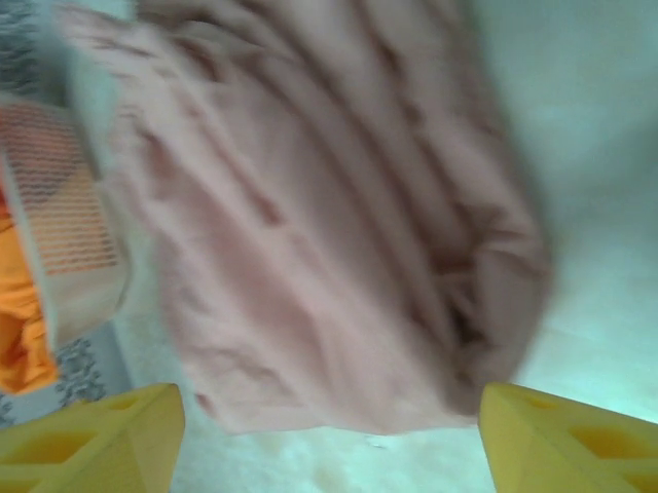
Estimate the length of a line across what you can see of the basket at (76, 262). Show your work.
True size ≈ 31.6 cm
Opposite edges: (26, 101), (94, 327)
Apparent size = √((94 - 26)² + (327 - 101)²) = 236 px
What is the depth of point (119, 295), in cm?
55.0
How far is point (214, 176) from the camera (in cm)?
17.3
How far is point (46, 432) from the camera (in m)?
0.069
